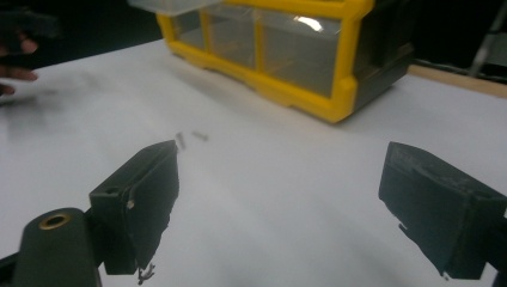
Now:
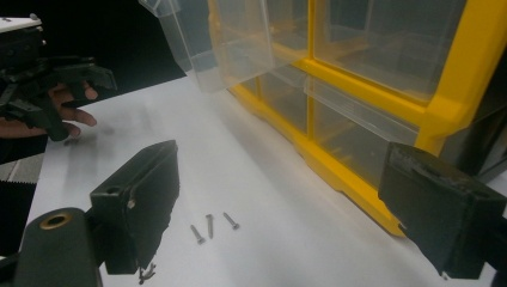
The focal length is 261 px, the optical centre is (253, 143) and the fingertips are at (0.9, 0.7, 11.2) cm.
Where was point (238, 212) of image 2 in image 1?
[205, 130]
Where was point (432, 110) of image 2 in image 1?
[347, 1]
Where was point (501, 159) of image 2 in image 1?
[395, 62]
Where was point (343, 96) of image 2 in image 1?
[286, 15]
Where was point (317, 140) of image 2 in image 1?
[266, 72]
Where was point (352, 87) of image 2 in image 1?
[291, 5]
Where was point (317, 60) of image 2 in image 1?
out of view
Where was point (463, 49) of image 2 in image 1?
out of view
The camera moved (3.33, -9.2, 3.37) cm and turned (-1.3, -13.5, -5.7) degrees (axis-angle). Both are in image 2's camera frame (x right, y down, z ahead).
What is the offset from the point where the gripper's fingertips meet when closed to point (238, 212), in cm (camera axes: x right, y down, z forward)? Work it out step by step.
Same point in image 1: (205, 130)
Lens distortion: small
Corrected for the turn = (205, 130) rotated by (1.3, 13.5, 5.7) degrees = (269, 123)
Parallax in y = 123 − 212 = -89 px
Pixels from centre = 123 − 143 = -20 px
Depth = (focal length × move down − pixels from centre × move ahead) ÷ parallax = (261 × (-9.2) − (-20) × 3.37) ÷ (-89) = (-2401.2 − (-67.4)) ÷ (-89) = -2333.8 ÷ (-89) = 26.2 cm
Right of the camera = (x − centre x) × depth ÷ focal length = (238 − 253) × 26.2 ÷ 261 = -1.5 cm
Down from the camera = (y − centre y) × depth ÷ focal length = (212 − 143) × 26.2 ÷ 261 = 6.9 cm
Offset = (right, down, depth) − fingertips = (-1.5, 6.9, 26.2) − (0.9, 0.7, 11.2) = (-2.4, 6.2, 15.0) cm
Between the fingers? no
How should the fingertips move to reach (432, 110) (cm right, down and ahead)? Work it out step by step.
Same point in image 1: (347, 1)
Lens distortion: small
Corrected for the turn = (347, 1) rotated by (1.3, 13.5, 5.7) degrees = (443, -12)
Parallax in y = -12 − 110 = -122 px
Pixels from centre = -12 − 143 = -155 px
Depth = (focal length × move down − pixels from centre × move ahead) ÷ parallax = (261 × (-9.2) − (-155) × 3.37) ÷ (-122) = (-2401.2 − (-522.35)) ÷ (-122) = -1878.85 ÷ (-122) = 15.4 cm
Right of the camera = (x − centre x) × depth ÷ focal length = (432 − 253) × 15.4 ÷ 261 = 10.6 cm
Down from the camera = (y − centre y) × depth ÷ focal length = (110 − 143) × 15.4 ÷ 261 = -1.9 cm
Offset = (right, down, depth) − fingertips = (10.6, -1.9, 15.4) − (0.9, 0.7, 11.2) = (9.7, -2.6, 4.2) cm
Between the fingers? no
